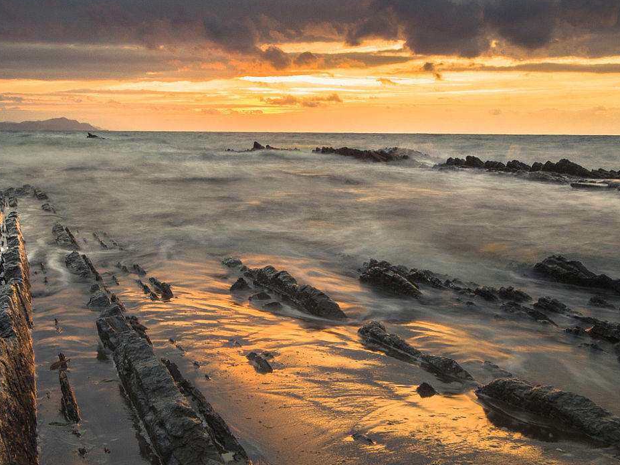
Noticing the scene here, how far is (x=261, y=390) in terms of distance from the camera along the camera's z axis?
540cm

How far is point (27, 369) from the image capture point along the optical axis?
16.7ft

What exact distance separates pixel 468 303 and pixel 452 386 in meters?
3.93

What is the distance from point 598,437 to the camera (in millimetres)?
4690

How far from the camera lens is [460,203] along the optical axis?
948 inches

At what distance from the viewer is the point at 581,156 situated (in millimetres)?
71399

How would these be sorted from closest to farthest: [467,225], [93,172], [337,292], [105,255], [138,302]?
[138,302]
[337,292]
[105,255]
[467,225]
[93,172]

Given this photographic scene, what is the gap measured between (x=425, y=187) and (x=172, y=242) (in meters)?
18.2

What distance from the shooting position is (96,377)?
18.0 ft

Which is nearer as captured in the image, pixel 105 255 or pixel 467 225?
pixel 105 255

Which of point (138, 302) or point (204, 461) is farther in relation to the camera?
point (138, 302)

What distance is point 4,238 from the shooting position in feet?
36.5

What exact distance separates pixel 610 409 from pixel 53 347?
611 centimetres

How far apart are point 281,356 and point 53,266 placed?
650 cm

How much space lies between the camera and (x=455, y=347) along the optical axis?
7.12 m

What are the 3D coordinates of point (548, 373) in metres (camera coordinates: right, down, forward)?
(2.79, 1.68, 6.48)

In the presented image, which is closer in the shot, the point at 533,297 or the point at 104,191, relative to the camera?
the point at 533,297

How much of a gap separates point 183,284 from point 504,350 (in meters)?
5.48

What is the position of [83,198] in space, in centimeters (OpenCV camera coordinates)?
(-1023, -146, 2437)

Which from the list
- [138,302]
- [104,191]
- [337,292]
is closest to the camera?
[138,302]

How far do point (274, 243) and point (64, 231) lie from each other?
5890mm

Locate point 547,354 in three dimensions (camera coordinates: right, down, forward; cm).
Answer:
(306, 161, 716)

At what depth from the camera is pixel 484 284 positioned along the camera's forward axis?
11.7m
